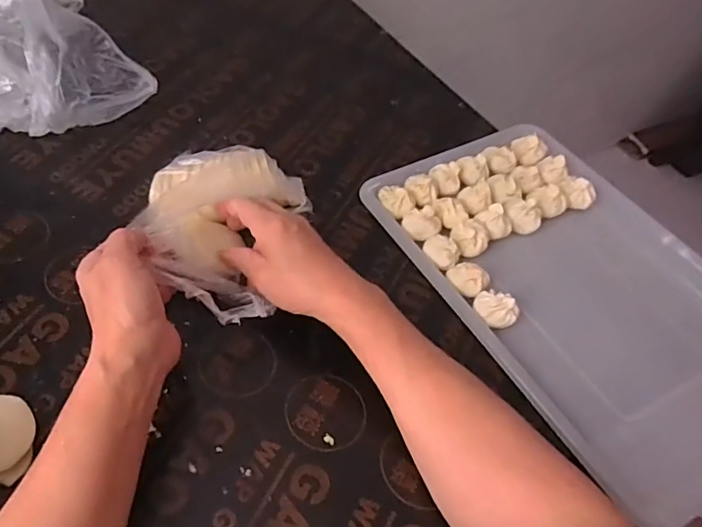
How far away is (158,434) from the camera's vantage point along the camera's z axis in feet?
1.164

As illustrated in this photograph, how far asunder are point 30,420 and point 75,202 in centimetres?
22.5

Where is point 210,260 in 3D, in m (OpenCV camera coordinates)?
(-0.116, -0.002, 0.414)

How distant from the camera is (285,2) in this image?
0.751 meters

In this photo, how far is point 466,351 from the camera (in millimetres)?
438

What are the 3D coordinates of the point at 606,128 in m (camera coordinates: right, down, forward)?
(0.853, -0.446, 1.926)

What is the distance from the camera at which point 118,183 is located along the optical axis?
1.636 feet

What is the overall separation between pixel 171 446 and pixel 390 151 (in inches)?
15.34

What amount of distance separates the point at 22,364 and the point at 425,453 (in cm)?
31.3

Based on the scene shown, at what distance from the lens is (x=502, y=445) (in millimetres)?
329

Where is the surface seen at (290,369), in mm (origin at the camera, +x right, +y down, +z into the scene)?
(-49, 86, 405)

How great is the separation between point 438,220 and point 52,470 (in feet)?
1.256

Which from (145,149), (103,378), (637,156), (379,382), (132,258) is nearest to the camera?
(103,378)

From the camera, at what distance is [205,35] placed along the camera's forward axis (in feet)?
2.227

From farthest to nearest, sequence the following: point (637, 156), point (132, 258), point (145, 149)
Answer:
point (637, 156) > point (145, 149) > point (132, 258)

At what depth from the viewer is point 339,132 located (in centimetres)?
59.7

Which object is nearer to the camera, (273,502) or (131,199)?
(273,502)

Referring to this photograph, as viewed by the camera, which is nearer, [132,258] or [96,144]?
[132,258]

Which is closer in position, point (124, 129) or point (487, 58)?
point (124, 129)

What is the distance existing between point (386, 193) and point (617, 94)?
5.279 ft

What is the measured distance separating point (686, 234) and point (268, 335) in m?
1.876

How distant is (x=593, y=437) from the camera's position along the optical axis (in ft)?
1.316

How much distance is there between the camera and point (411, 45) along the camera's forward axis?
1919 millimetres
